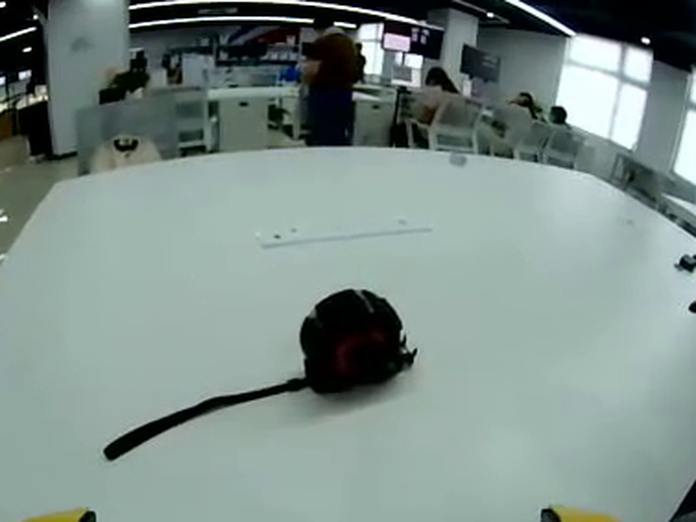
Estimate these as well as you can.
- depth at the spot at pixel (499, 222) (mm): 785
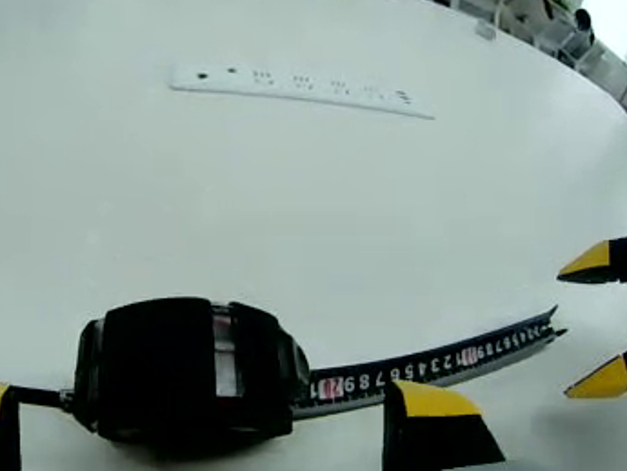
- depth at the spot at pixel (522, 210) (mm): 360
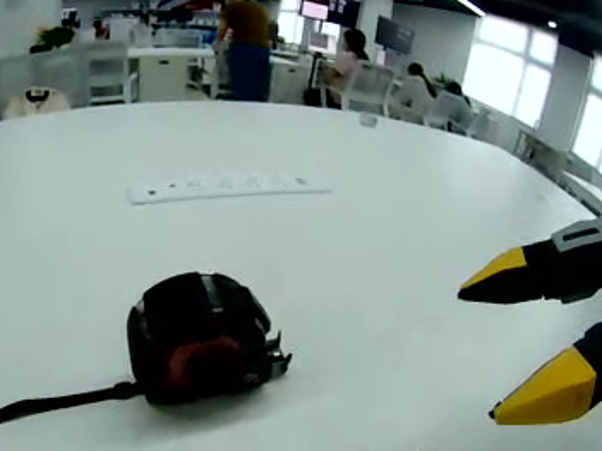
- depth at the spot at pixel (338, 86) (mm): 2992
